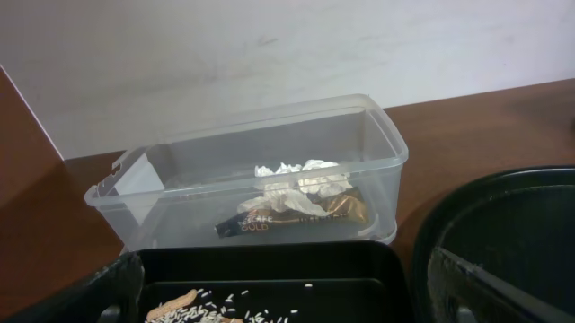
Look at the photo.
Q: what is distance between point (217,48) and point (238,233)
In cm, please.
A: approx. 37.6 cm
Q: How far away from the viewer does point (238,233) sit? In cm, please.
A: approx. 33.5 cm
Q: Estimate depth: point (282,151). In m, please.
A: approx. 0.458 m
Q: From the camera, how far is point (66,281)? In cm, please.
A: approx. 34.2 cm
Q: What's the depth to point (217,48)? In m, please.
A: approx. 0.552 m
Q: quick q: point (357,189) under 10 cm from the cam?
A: nope
